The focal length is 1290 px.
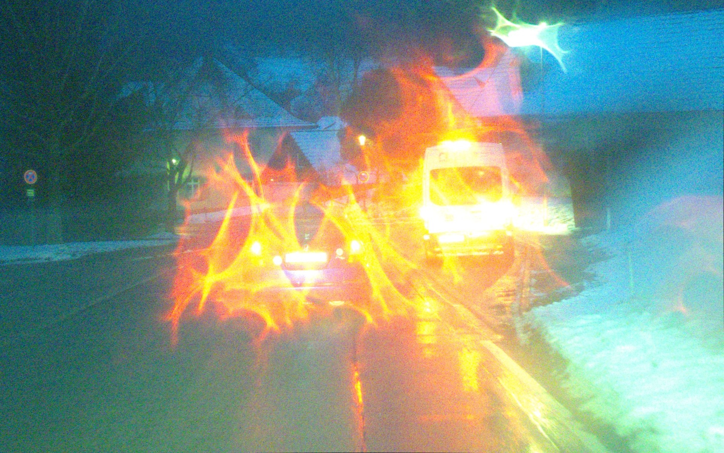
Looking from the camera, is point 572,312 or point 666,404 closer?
point 666,404

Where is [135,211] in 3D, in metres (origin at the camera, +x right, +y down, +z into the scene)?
(-9.04, -0.39, 52.23)

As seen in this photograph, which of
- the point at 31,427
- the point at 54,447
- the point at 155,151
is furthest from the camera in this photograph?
the point at 155,151

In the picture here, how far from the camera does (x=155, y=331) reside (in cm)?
1656

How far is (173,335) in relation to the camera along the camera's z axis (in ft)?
52.4

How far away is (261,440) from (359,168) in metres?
63.6

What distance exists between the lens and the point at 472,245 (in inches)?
1107

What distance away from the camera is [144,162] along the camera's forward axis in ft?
173

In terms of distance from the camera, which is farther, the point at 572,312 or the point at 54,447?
the point at 572,312

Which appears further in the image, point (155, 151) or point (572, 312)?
point (155, 151)

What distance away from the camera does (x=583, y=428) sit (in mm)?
8673

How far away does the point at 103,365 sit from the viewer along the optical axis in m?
13.1

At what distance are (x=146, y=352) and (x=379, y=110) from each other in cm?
5765

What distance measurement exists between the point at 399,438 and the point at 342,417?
3.79ft

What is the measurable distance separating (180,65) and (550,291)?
23599mm

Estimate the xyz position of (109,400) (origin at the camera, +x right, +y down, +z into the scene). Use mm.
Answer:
(-2061, 1456, 10640)

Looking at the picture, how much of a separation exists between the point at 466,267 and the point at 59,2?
16.2 metres

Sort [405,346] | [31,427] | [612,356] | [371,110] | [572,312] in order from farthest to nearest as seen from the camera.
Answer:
[371,110], [572,312], [405,346], [612,356], [31,427]

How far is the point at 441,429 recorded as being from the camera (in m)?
8.75

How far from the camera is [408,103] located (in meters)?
71.1

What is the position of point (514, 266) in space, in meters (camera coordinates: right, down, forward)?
(3.38, 0.97, 28.12)

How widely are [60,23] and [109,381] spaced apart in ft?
87.6

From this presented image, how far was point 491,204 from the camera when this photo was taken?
28.1 meters
